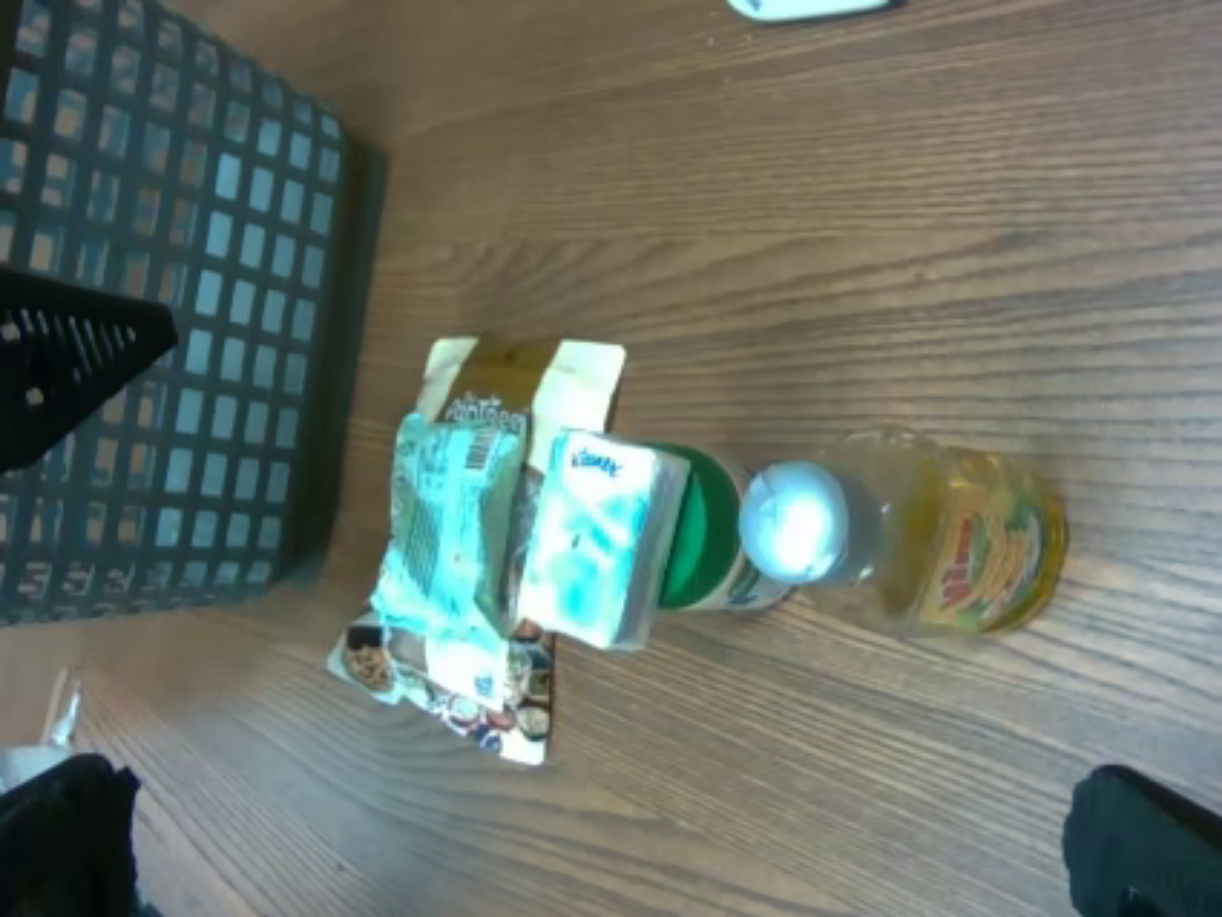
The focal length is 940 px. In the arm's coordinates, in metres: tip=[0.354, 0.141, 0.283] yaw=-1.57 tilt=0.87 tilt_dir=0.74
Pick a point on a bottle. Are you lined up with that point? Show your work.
Bottle: at (950, 530)
Spot straight below the gripper: (1156, 680)
Error right in the picture ≈ -0.031 m
Error up in the picture ≈ 0.045 m
Picture right, in the arm's axes = (cos(yaw), sin(yaw)) = (cos(-1.57), sin(-1.57)) = (0.001, -1.000)
Picture up, in the arm's axes = (-sin(yaw), cos(yaw)) = (1.000, 0.001)
Move = error right * picture right + error up * picture up = -0.031 * (0.001, -1.000) + 0.045 * (1.000, 0.001) = (0.045, 0.031) m
Target = tip + move = (0.354, 0.141) + (0.045, 0.031) = (0.399, 0.172) m
Distance to move = sqrt(0.045^2 + 0.031^2) = 0.055 m
Lined up (within 0.02 m)? 0.055 >= 0.02, so no
